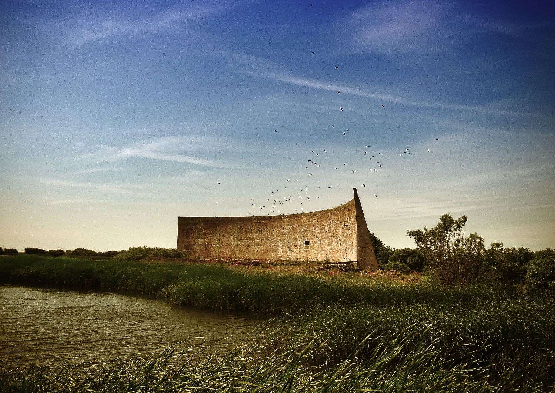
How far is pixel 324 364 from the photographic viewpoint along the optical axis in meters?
6.20

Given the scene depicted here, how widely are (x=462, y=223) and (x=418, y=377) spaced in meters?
14.3

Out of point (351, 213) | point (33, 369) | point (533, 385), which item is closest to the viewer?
point (33, 369)

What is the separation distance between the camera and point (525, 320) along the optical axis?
26.7 feet

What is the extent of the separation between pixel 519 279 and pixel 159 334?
17443mm

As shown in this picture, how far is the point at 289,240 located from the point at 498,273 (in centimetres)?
1468

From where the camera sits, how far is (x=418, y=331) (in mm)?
7590

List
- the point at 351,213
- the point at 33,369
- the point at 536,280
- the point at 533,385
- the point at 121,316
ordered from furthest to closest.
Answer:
the point at 351,213 > the point at 536,280 > the point at 121,316 > the point at 533,385 > the point at 33,369

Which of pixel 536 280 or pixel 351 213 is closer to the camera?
pixel 536 280

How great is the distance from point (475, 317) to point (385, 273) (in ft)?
35.6

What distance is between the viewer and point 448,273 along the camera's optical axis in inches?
597

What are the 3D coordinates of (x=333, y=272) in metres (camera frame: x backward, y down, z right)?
(-17.94, 3.73, 2.79)

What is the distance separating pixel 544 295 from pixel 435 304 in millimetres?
3714

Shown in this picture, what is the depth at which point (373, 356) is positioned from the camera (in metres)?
4.54

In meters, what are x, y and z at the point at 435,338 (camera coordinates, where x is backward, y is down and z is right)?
(-7.46, 2.92, 3.24)

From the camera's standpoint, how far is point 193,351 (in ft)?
16.0

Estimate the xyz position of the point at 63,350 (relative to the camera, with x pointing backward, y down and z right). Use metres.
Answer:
(-7.68, 3.24, -4.51)

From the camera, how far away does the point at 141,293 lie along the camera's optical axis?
16938 mm

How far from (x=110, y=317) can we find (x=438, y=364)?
9970mm

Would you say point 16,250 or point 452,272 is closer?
point 452,272

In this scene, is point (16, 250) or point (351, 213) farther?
point (16, 250)

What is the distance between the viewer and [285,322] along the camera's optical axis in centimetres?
977

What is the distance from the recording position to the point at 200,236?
107ft
